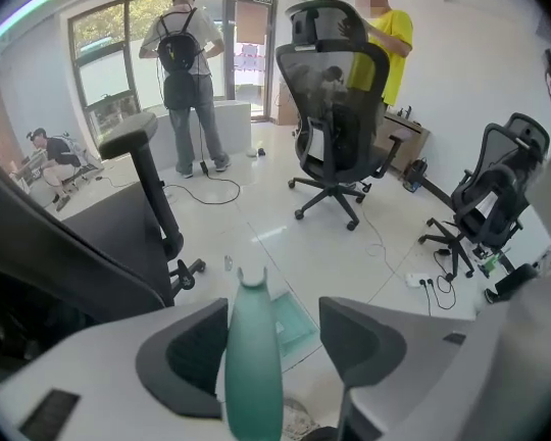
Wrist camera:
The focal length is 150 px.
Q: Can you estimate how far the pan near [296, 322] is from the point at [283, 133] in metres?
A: 3.86m.
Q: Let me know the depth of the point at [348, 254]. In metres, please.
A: 1.28m.
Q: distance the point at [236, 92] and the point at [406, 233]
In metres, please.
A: 4.95m.
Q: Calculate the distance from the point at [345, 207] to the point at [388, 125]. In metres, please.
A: 2.21m.
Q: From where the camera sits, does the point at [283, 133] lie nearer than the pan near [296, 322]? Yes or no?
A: No.
